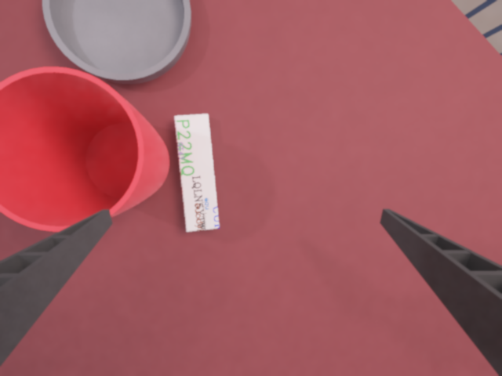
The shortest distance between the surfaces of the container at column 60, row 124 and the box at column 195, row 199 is 0.009 m.
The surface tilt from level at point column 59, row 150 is 86°.
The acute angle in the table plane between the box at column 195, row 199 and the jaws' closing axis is 85°.
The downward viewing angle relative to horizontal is 83°.
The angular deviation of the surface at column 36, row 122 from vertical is 2°.
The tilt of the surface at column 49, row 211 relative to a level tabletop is 88°.
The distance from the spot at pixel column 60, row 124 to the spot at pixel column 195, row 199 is 0.106 m.
